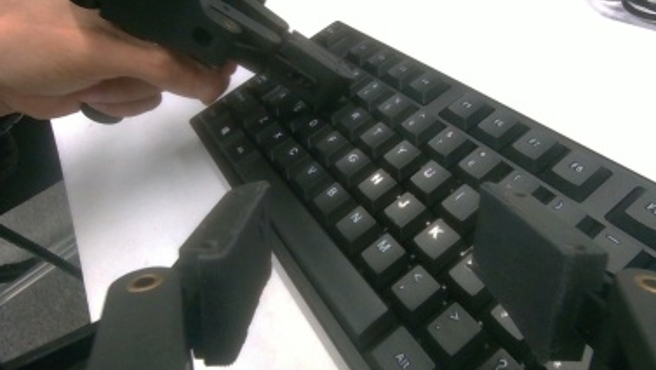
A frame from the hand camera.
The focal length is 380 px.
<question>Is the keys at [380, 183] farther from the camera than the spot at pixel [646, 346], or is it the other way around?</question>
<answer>the keys at [380, 183]</answer>
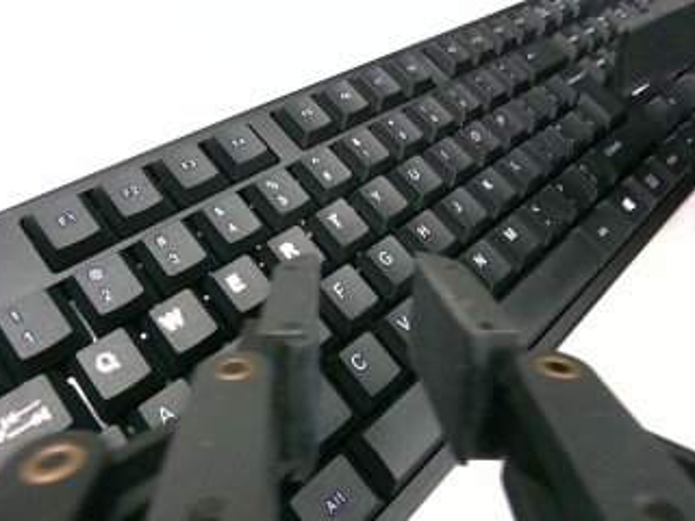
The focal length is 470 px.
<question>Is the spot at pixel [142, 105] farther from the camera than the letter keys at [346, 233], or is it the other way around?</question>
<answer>the spot at pixel [142, 105]</answer>
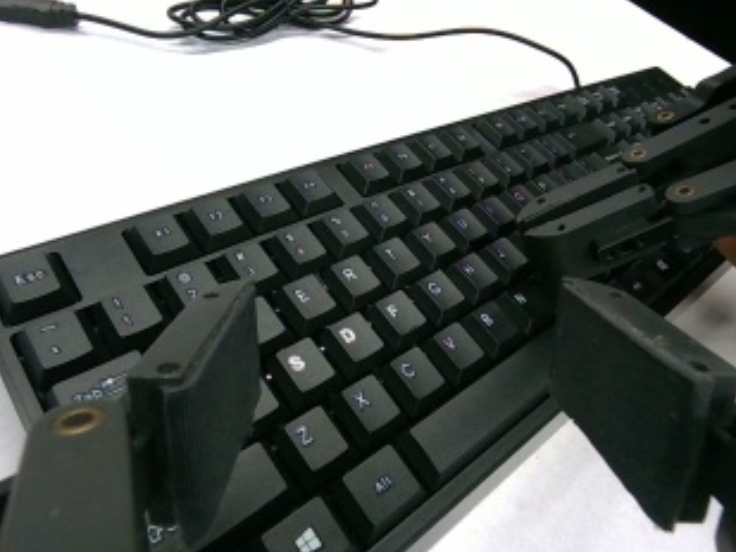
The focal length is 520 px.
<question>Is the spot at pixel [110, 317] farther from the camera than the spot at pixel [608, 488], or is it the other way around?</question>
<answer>the spot at pixel [608, 488]</answer>
